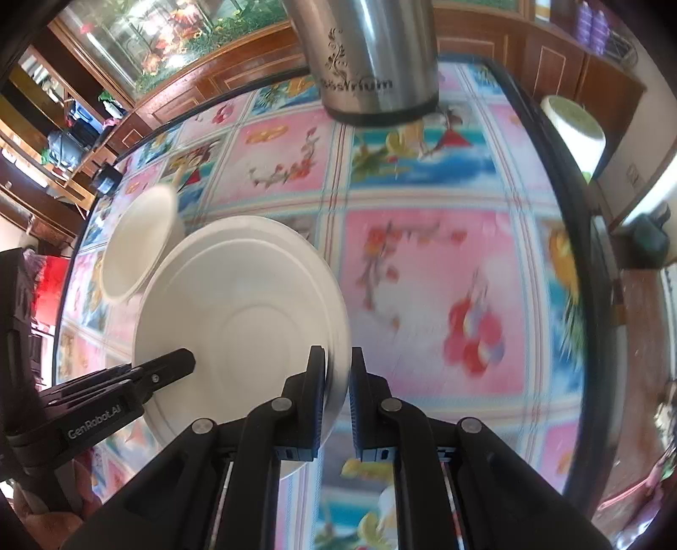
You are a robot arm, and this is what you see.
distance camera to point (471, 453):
0.05 m
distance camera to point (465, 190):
0.17 m
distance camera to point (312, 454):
0.06 m
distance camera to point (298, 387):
0.09 m
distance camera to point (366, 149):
0.20 m
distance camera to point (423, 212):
0.17 m
